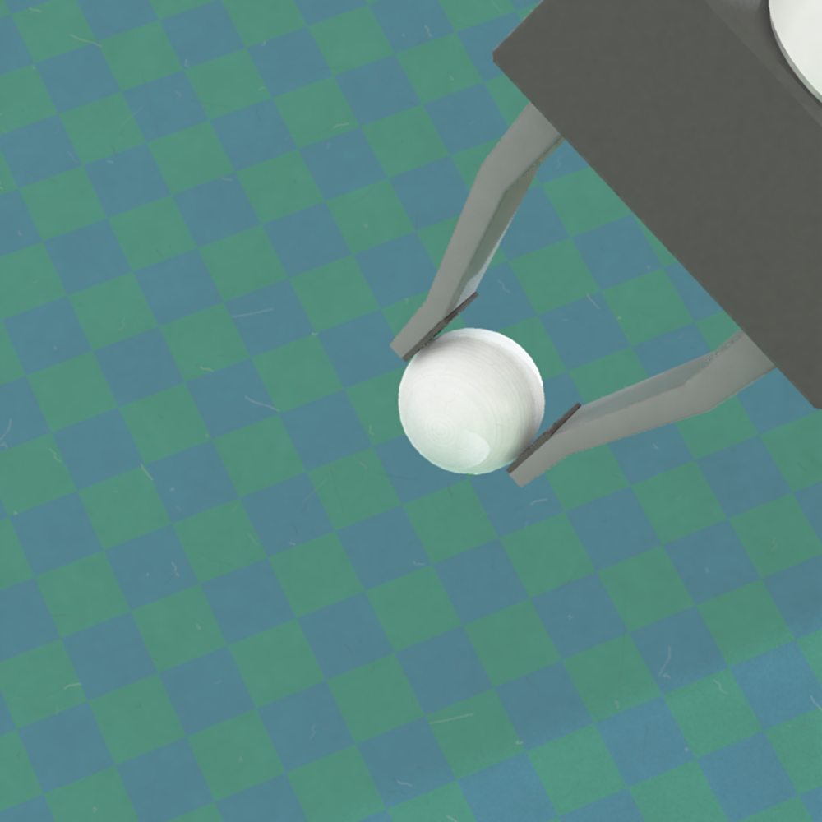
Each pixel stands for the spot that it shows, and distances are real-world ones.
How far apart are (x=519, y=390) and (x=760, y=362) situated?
0.08 meters

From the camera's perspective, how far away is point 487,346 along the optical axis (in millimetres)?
870

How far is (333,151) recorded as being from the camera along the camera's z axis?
2.14 metres

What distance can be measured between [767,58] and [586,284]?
1317mm

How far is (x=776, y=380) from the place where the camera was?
204.8 cm

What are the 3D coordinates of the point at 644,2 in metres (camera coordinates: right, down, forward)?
(0.060, -0.105, 0.775)

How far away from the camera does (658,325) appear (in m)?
2.07

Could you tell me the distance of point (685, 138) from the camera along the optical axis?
30.92 inches

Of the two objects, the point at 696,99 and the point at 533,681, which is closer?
the point at 696,99

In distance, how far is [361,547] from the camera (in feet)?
6.50

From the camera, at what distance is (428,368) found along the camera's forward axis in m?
0.87

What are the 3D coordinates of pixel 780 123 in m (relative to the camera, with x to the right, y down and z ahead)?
(0.095, -0.074, 0.771)

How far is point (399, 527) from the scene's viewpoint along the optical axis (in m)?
1.99

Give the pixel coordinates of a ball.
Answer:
(471, 401)

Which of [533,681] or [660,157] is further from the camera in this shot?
[533,681]

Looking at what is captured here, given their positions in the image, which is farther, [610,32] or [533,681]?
[533,681]

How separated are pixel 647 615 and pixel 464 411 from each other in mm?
1114

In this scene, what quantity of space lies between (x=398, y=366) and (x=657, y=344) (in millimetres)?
178
